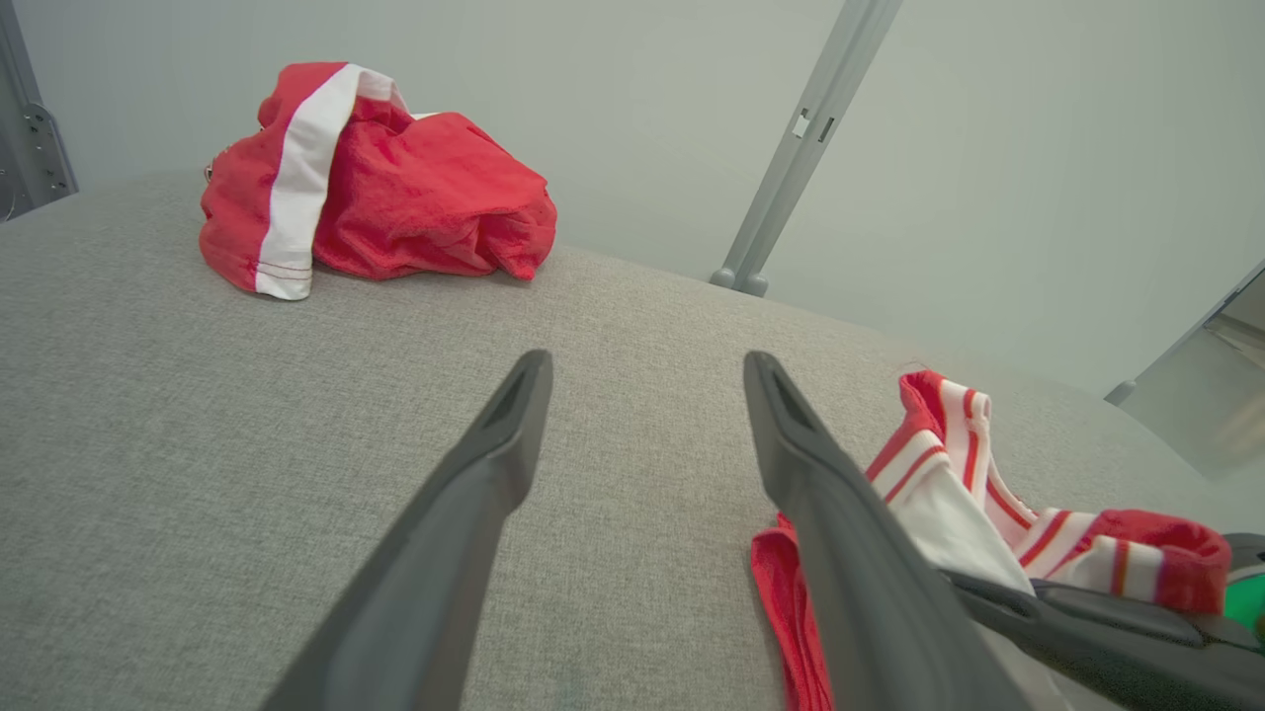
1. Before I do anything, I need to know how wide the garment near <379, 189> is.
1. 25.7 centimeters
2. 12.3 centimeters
2
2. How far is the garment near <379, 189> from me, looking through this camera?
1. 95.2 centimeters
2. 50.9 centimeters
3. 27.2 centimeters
3
